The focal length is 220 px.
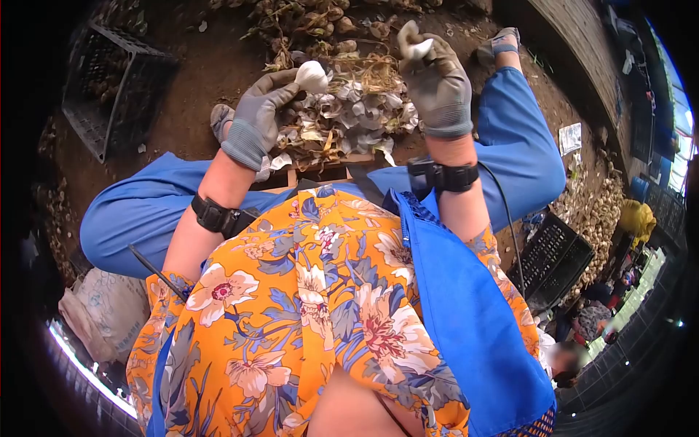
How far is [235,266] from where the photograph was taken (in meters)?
0.14

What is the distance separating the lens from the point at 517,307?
184 mm

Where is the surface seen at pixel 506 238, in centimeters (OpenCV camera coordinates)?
(64.6, 12.3, 85.0)

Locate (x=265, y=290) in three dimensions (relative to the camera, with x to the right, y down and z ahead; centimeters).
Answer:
(-6.9, 5.6, 14.1)

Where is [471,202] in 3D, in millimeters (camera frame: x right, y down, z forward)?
(151, -12, 285)

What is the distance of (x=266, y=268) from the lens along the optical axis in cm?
14.7

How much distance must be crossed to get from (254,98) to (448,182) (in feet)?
0.91

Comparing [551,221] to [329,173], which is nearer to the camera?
[329,173]

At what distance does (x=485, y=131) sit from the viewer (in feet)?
1.45

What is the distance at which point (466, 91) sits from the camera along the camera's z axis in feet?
0.74

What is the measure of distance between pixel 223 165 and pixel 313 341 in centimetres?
22.4

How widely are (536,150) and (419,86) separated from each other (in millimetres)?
254

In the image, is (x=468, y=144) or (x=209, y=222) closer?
(x=209, y=222)

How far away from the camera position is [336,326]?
0.13m

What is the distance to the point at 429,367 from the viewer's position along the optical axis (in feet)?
0.35

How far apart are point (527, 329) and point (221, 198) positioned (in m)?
0.38

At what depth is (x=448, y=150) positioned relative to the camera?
27.7 cm

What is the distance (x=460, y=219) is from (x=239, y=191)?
302mm

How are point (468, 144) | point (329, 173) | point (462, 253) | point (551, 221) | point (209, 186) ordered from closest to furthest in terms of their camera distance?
point (462, 253) < point (209, 186) < point (468, 144) < point (329, 173) < point (551, 221)

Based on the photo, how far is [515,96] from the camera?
1.227 ft

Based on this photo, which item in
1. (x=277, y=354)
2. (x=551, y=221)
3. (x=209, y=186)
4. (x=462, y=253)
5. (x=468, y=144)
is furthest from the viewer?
(x=551, y=221)

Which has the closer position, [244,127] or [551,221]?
[244,127]

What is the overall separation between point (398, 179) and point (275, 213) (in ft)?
0.71
